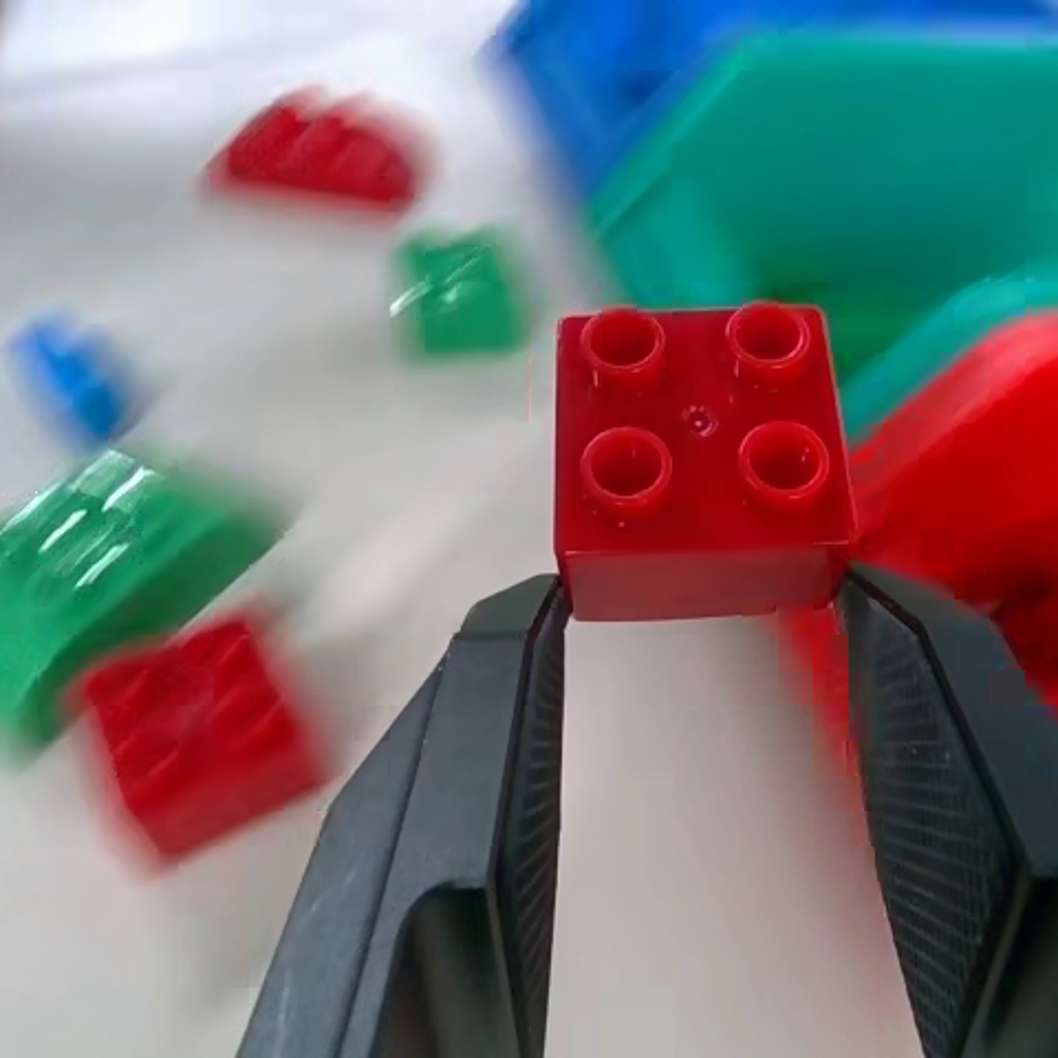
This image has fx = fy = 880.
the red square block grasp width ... 1.3 inches
